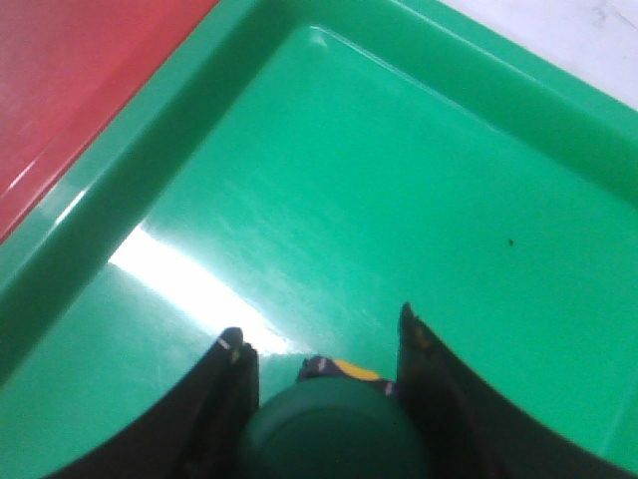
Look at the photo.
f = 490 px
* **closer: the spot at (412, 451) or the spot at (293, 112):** the spot at (412, 451)
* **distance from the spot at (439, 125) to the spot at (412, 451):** 7.3 inches
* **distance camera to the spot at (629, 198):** 9.1 inches
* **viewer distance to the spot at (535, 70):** 8.7 inches
